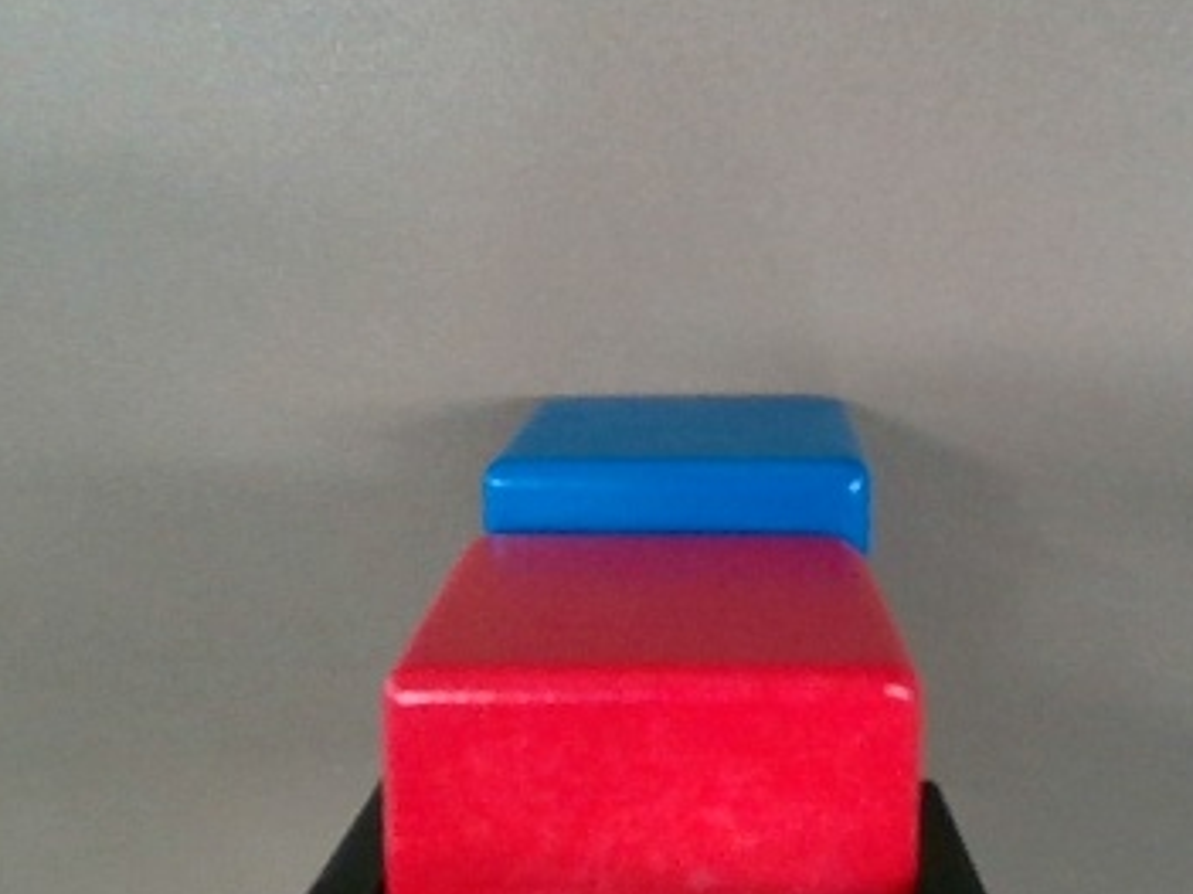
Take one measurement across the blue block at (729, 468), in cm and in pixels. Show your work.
True size ≈ 4.8 cm
Opposite edges: (498, 458), (868, 475)
Size in pixels = √((868 − 498)² + (475 − 458)²) = 370 px
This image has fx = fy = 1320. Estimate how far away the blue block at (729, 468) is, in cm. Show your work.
Depth = focal length × true size / size in pixels = 1320 × 4.8 / 370 = 17.1 cm
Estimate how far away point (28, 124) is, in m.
0.203
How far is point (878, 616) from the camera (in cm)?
14.3
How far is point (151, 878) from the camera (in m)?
0.224
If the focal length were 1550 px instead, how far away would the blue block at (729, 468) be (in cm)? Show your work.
Depth = focal length × true size / size in pixels = 1550 × 4.8 / 370 = 20.1 cm
